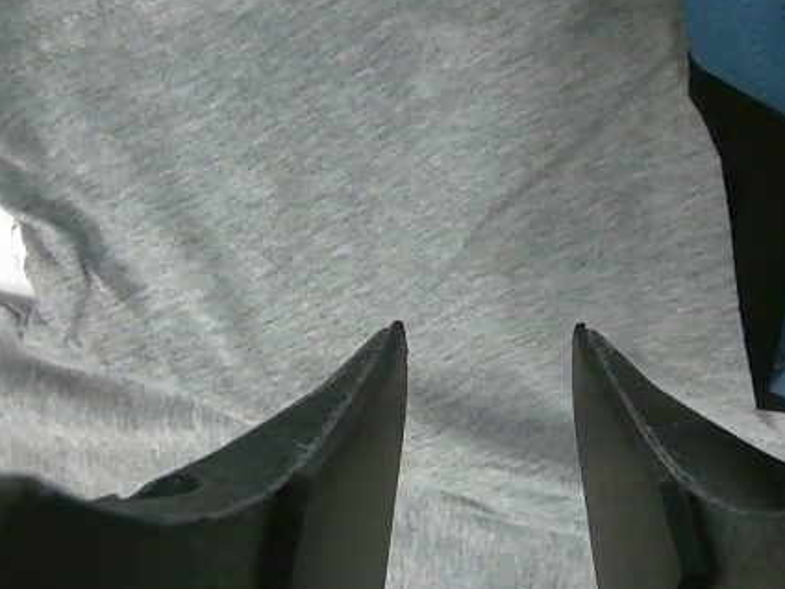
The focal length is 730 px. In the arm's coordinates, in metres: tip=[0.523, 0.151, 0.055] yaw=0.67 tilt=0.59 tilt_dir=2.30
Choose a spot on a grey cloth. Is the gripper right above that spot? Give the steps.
Grey cloth: pixel (267, 147)
Where the gripper would land: (493, 287)
Gap right in the picture ≈ -0.055 m
Gap up in the picture ≈ 0.036 m
Picture right, in the arm's axes = (cos(yaw), sin(yaw)) = (cos(0.67), sin(0.67)) = (0.784, 0.621)
Picture up, in the arm's axes = (-sin(yaw), cos(yaw)) = (-0.621, 0.784)
Move = gap right × picture right + gap up × picture up = -0.055 × (0.784, 0.621) + 0.036 × (-0.621, 0.784) = (-0.065, -0.006) m
Goal = tip + move = (0.523, 0.151) + (-0.065, -0.006) = (0.458, 0.145) m
Distance to move = √((-0.065)² + (-0.006)²) = 0.065 m
Lined up (within 0.02 m)? 0.065 ≥ 0.02, so no
